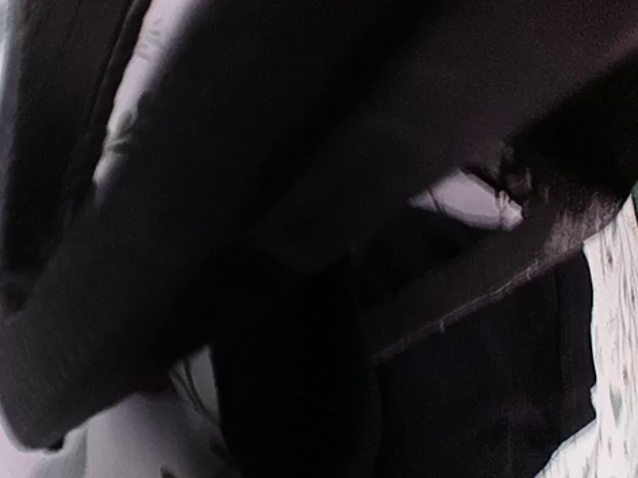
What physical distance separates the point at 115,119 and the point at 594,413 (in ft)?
0.844

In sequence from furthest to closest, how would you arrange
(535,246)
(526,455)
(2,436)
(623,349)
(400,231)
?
(623,349), (526,455), (400,231), (535,246), (2,436)

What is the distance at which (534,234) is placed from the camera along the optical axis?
0.290 ft

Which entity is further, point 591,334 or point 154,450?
point 591,334

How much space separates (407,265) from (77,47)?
0.102 m

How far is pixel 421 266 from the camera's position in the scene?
0.127 metres

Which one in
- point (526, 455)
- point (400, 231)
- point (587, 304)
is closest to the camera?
point (400, 231)

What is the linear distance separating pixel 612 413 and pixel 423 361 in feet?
0.635

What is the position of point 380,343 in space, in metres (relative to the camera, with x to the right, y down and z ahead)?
(0.012, 0.021, 0.091)

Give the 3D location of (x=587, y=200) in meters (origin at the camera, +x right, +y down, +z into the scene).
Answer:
(0.056, -0.009, 0.086)

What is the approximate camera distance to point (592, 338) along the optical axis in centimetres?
21.6

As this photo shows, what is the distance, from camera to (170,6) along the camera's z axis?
0.104 m

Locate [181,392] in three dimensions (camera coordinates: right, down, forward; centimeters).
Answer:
(-2.9, 3.3, 9.1)

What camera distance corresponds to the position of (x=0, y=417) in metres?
0.068

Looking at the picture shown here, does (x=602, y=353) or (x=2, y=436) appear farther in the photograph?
(x=602, y=353)

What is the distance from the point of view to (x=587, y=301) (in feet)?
0.672

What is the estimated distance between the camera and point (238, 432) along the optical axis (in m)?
0.090

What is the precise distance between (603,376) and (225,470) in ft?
0.739

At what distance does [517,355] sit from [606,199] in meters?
0.088

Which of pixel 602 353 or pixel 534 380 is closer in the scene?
pixel 534 380

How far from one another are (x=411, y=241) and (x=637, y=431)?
0.278m

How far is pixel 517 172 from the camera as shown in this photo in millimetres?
91

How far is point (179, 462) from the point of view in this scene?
0.288 ft
